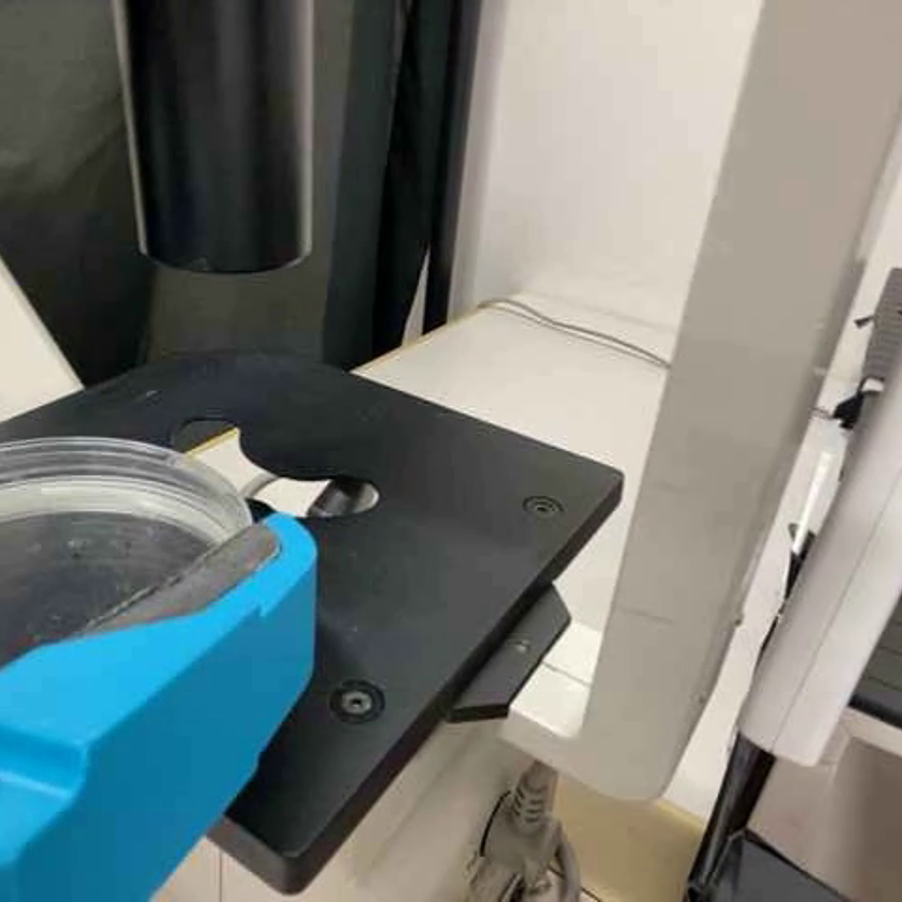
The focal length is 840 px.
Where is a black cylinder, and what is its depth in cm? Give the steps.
Location: (218, 70)
Endpoints: (130, 136), (311, 136)
Apparent size = 311 − 130 = 181 px
Real size ≈ 4.2 cm
Distance from the camera = focal length × real size ÷ apparent size = 840 × 4.2 ÷ 181 = 19.5 cm
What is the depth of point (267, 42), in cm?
18.9
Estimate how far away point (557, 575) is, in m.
0.251
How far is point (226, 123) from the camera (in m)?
0.193
